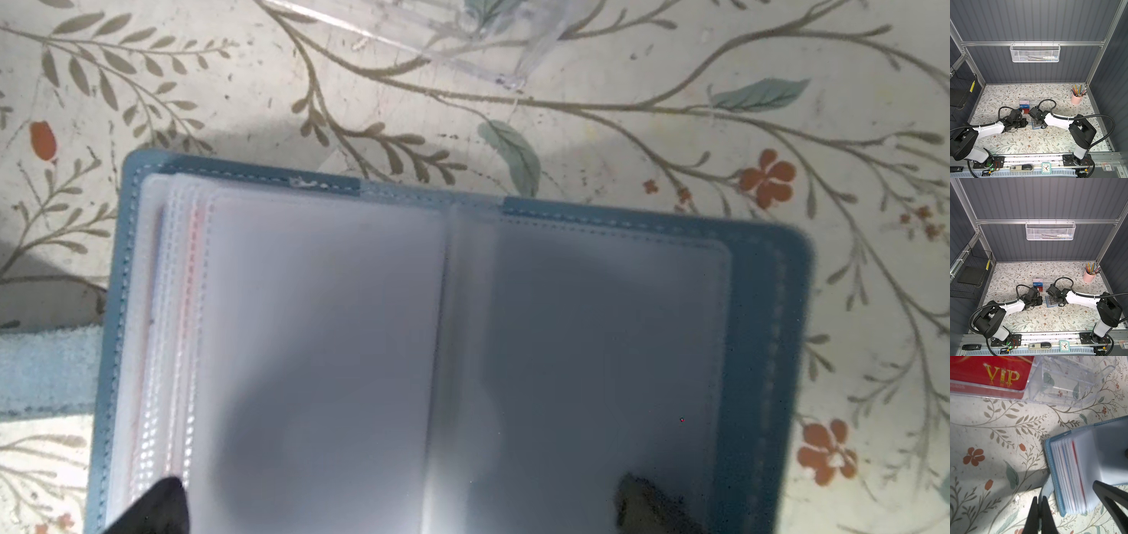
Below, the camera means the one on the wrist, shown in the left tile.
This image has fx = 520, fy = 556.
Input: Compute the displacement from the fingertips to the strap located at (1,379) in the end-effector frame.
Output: left 0.090 meters / up 0.004 meters / forward 0.027 meters
